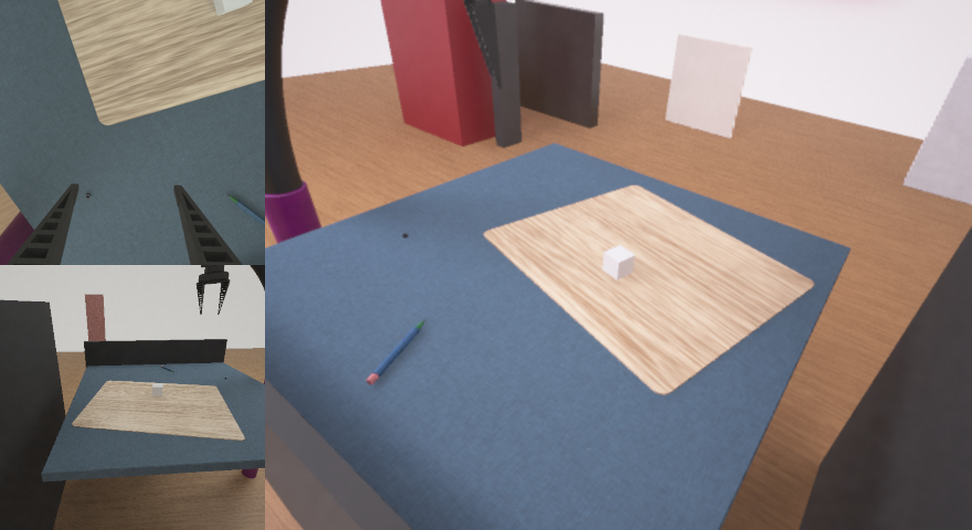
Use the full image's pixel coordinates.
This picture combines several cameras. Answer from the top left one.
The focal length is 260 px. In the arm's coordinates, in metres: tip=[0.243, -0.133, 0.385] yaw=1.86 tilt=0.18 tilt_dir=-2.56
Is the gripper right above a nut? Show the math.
Nut: pixel (88, 197)
Going straight down, the gripper lands at: (136, 106)
Gap right in the image ~ -0.090 m
Gap up in the image ~ -0.180 m
Image right, in the arm's axes = (cos(yaw), sin(yaw)) = (cos(1.86), sin(1.86)) = (-0.285, 0.958)
Image up, in the arm's axes = (-sin(yaw), cos(yaw)) = (-0.958, -0.285)
Move = gap right * image right + gap up * image up = -0.090 * (-0.285, 0.958) + (-0.180) * (-0.958, -0.285) = (0.198, -0.035) m
Goal = tip + move = (0.243, -0.133) + (0.198, -0.035) = (0.441, -0.168) m
Length of the move = sqrt(0.198**2 + (-0.035)**2) = 0.201 m
Lined up (within 0.02 m)? 0.201 >= 0.02, so no
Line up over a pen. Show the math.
Pen: pixel (247, 210)
Going straight down, the gripper lands at: (136, 106)
Gap right in the image ~ 0.207 m
Gap up in the image ~ -0.187 m
Image right, in the arm's axes = (cos(yaw), sin(yaw)) = (cos(1.86), sin(1.86)) = (-0.285, 0.958)
Image up, in the arm's axes = (-sin(yaw), cos(yaw)) = (-0.958, -0.285)
Move = gap right * image right + gap up * image up = 0.207 * (-0.285, 0.958) + (-0.187) * (-0.958, -0.285) = (0.120, 0.252) m
Goal = tip + move = (0.243, -0.133) + (0.120, 0.252) = (0.363, 0.119) m
Length of the move = sqrt(0.120**2 + 0.252**2) = 0.279 m
Lined up already (within 0.02 m)? 0.279 >= 0.02, so no
